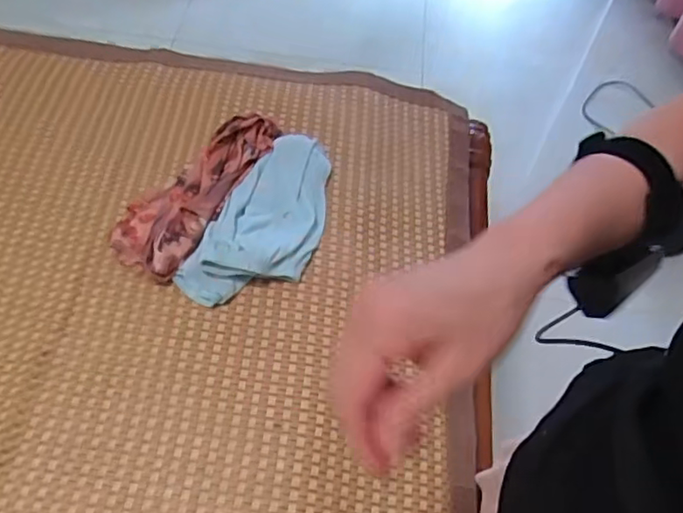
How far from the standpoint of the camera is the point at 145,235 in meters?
0.82

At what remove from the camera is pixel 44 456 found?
0.68 metres

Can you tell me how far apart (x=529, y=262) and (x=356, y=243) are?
0.59m

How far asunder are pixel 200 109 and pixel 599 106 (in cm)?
139.3

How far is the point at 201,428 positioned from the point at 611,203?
20.58 inches

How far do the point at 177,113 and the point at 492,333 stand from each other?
95.0 cm

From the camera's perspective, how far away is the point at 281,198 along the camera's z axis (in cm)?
89.0

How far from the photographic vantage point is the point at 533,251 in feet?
1.01

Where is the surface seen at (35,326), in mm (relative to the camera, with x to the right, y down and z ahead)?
(-368, 85, 754)

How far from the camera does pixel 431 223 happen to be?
37.78 inches

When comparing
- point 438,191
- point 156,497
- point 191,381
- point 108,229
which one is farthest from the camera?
point 438,191

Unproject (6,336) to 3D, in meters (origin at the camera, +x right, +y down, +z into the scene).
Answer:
(-0.399, 0.095, 0.746)

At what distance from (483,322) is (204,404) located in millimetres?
508

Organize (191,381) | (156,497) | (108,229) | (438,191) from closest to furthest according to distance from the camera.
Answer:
1. (156,497)
2. (191,381)
3. (108,229)
4. (438,191)

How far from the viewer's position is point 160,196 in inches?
33.68

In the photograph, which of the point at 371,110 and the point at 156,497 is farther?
the point at 371,110

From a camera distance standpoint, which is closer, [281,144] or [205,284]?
[205,284]

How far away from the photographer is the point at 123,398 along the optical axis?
71.6cm

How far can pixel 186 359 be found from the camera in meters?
0.75

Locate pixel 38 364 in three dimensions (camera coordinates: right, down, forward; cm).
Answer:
(-35.3, 12.6, 73.0)

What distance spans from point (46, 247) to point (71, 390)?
21.3 cm

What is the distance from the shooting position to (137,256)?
0.81m

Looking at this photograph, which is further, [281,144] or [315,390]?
[281,144]
